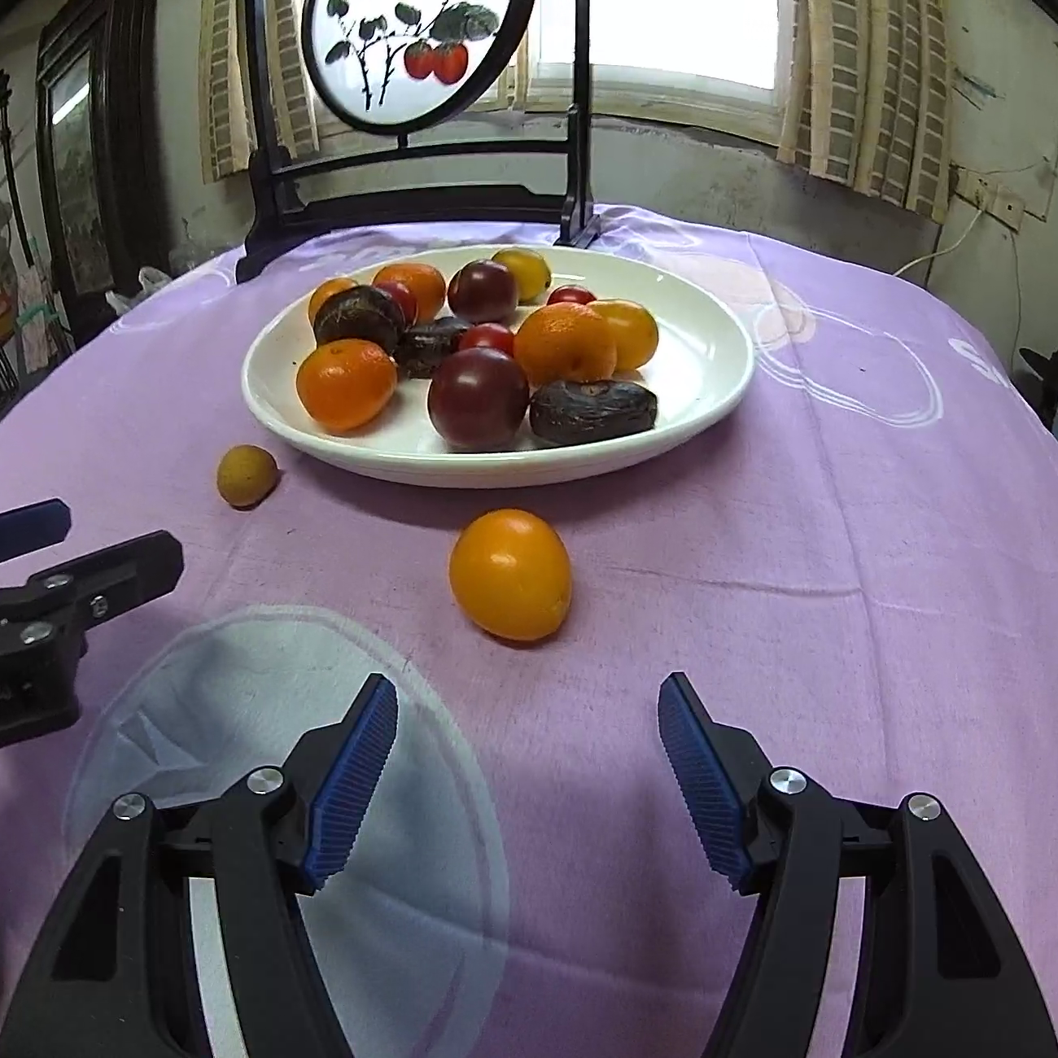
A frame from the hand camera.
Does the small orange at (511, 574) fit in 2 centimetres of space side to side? Nope.
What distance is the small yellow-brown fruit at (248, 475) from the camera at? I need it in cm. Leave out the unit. 17.9
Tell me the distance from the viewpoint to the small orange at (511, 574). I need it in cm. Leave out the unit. 13.6
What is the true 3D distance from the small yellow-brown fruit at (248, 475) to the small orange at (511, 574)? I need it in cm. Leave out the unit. 12.3
